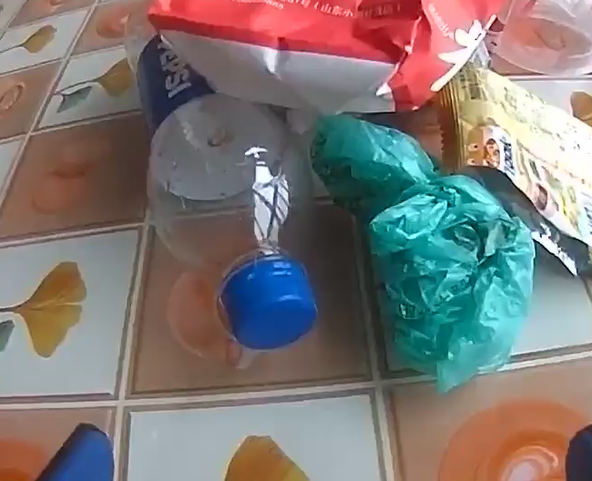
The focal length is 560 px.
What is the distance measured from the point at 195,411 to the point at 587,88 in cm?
29.6

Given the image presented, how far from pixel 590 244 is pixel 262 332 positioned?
0.443ft

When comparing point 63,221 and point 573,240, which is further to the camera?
point 63,221

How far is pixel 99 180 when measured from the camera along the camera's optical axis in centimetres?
29.4

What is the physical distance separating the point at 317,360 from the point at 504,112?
0.13 metres

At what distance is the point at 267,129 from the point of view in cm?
21.8

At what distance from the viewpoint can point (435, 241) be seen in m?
0.18

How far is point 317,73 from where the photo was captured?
0.610ft

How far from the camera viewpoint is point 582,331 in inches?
8.08

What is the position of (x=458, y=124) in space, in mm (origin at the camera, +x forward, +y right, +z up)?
(214, 64, 47)

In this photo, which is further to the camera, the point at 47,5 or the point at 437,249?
the point at 47,5

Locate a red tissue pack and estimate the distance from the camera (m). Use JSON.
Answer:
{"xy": [323, 23], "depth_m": 0.194}

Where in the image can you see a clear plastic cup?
(551, 27)

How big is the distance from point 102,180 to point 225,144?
0.352 feet

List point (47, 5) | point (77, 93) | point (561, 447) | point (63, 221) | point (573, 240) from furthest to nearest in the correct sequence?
point (47, 5), point (77, 93), point (63, 221), point (573, 240), point (561, 447)

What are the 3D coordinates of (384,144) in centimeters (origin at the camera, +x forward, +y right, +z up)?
(20.7, 3.3, 3.6)

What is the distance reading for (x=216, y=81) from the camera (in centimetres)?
20.9

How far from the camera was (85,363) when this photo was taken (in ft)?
0.72

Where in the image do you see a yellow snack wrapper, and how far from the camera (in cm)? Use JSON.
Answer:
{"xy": [542, 168], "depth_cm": 21.7}

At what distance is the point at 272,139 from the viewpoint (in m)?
0.22

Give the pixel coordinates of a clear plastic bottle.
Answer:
[223, 187]

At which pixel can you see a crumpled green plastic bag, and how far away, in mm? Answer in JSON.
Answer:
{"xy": [442, 260], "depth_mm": 180}
